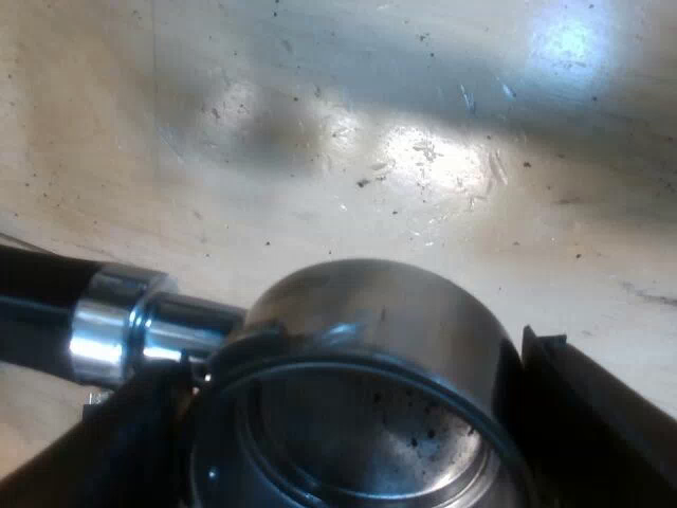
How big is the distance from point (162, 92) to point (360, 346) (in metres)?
0.210

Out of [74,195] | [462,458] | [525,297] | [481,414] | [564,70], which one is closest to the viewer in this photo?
[481,414]

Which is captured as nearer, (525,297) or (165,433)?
(165,433)

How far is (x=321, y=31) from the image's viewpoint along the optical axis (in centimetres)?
23.0

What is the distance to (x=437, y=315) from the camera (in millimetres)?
103

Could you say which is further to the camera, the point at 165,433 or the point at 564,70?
the point at 564,70

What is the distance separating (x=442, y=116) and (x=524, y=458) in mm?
146

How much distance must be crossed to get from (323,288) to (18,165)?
269 millimetres

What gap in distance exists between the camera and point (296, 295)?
106 millimetres

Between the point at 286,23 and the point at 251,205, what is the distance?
0.242 feet

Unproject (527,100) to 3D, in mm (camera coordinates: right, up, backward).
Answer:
(58, 53, -209)

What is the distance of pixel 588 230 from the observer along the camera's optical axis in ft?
0.707

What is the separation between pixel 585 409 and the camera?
87 mm

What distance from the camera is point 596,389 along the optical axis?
3.53 inches

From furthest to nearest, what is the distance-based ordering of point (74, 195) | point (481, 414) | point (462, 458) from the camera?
point (74, 195)
point (462, 458)
point (481, 414)

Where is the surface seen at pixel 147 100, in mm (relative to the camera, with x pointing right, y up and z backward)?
(-84, 69, -272)

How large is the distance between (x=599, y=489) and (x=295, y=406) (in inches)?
2.23

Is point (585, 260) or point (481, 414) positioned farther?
point (585, 260)

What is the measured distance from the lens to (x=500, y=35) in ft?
0.674

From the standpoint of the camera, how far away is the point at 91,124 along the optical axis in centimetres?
29.0

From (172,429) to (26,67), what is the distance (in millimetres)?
253

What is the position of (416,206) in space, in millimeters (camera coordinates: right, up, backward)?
(25, 22, -238)

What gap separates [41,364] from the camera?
0.135 meters
